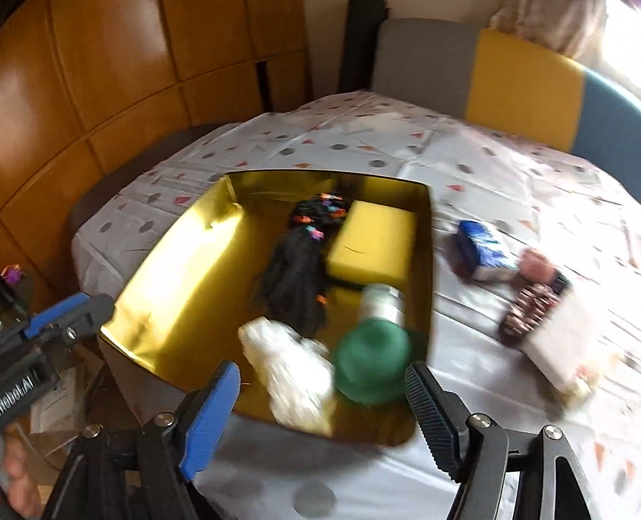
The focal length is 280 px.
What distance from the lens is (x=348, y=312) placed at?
247 millimetres

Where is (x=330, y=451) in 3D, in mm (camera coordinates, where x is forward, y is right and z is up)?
(163, 7, -137)

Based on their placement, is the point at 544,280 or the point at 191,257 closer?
the point at 544,280

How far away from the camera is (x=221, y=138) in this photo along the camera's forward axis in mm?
631

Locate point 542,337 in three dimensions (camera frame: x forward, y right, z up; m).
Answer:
(0.165, 0.184, -0.057)

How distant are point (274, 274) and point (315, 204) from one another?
99 millimetres

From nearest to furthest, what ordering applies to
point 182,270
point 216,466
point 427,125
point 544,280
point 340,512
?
1. point 340,512
2. point 216,466
3. point 544,280
4. point 182,270
5. point 427,125

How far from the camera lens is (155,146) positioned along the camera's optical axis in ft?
2.438

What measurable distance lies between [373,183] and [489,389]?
256 mm

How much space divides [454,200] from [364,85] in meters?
0.882

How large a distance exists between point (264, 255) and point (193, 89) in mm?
939

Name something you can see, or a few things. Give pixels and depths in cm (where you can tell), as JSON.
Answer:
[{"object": "white block", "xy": [564, 340]}, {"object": "pink scrunchie", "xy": [538, 260], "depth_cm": 24.2}, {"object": "open gold tin", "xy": [180, 264], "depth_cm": 30.5}, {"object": "blue tissue pack", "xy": [484, 246], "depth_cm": 26.0}, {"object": "yellow sponge", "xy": [372, 242], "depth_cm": 25.8}, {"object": "white fluffy wad", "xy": [292, 376], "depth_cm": 15.7}]

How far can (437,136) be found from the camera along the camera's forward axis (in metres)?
0.512

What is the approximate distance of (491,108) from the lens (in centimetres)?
67.5

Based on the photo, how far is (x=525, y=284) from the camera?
0.257m

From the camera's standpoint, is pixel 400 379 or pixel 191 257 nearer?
pixel 400 379

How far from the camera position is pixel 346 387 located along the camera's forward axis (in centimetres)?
18.1

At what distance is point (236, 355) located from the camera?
0.225 metres
